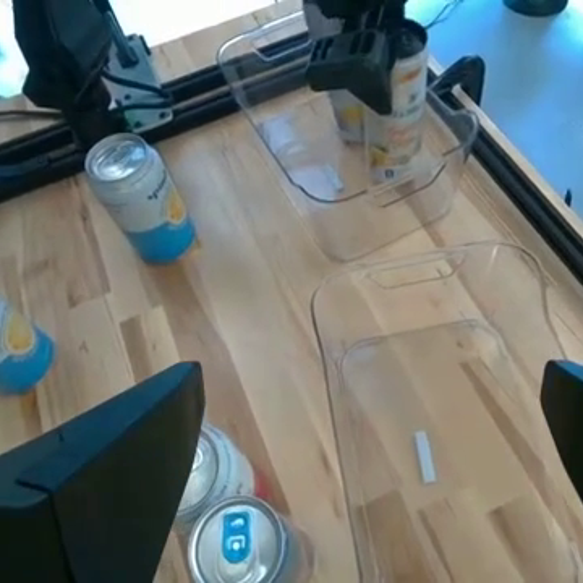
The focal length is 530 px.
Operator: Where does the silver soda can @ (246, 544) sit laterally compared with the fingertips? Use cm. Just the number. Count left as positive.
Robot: +5.6
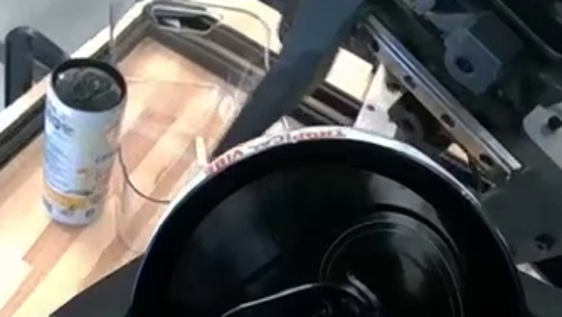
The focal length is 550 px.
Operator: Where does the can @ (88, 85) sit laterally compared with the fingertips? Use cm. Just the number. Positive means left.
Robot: +14.3
